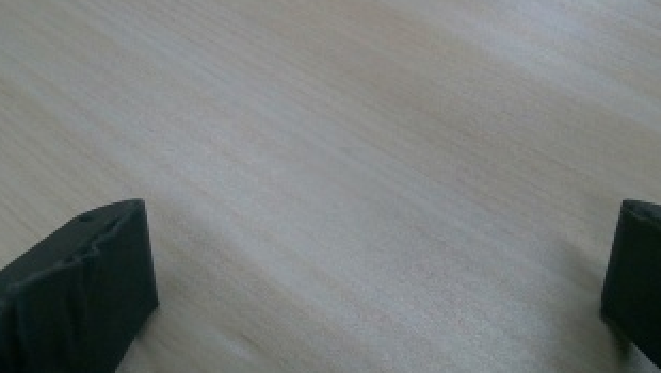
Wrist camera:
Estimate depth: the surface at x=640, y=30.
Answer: Approximately 0.133m.
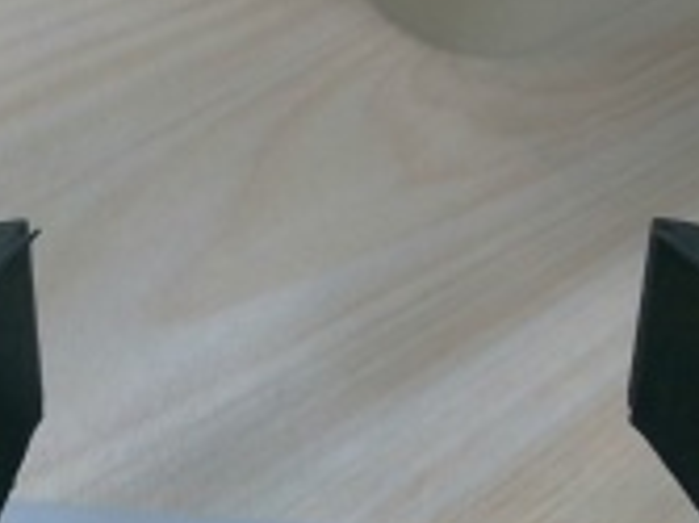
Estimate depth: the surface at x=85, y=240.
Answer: Approximately 0.157m.
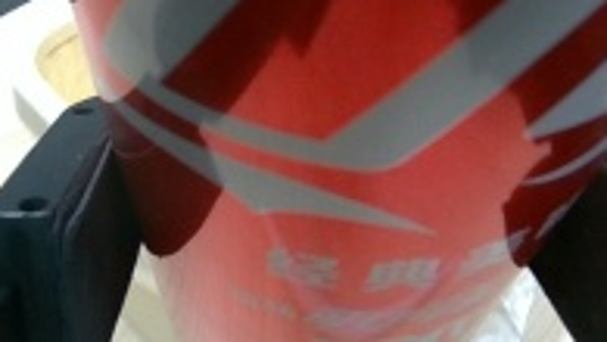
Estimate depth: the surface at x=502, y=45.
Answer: Approximately 0.043m.
